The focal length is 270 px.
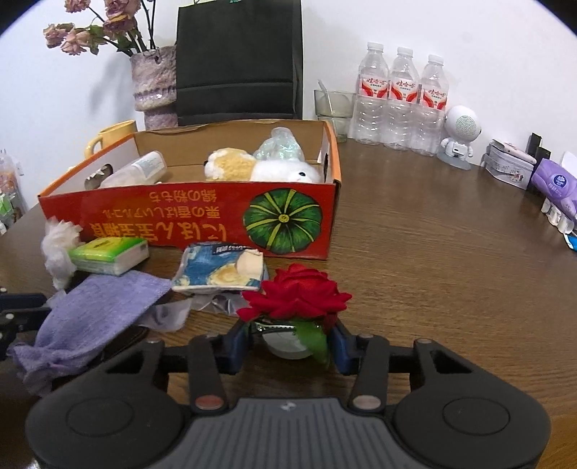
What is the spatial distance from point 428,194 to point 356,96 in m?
0.279

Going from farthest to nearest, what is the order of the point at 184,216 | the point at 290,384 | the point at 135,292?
the point at 184,216 → the point at 135,292 → the point at 290,384

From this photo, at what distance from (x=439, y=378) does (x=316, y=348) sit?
0.066m

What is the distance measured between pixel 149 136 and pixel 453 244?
47.2 cm

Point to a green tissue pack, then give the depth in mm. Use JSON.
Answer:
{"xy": [108, 254], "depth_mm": 184}

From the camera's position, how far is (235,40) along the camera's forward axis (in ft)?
1.225

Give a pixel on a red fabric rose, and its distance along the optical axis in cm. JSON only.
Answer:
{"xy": [297, 292], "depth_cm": 12.5}

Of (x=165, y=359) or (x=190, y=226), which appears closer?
(x=165, y=359)

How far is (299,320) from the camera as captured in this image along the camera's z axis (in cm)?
12.6

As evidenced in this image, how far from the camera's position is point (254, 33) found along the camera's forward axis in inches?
14.15

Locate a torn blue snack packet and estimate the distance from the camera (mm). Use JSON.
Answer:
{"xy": [216, 268], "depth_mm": 194}

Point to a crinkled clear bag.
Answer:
(279,144)

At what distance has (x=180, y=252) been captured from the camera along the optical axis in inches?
9.25

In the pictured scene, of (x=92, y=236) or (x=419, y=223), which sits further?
(x=419, y=223)

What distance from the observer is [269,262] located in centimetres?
22.4

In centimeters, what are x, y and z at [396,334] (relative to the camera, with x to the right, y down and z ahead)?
(7.4, 5.1, 17.1)

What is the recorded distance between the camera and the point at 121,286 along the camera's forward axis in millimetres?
177

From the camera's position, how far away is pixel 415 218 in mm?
288

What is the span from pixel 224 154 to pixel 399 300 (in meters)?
0.230

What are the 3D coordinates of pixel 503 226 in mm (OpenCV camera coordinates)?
(303, -48, 287)

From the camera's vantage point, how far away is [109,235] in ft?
0.749
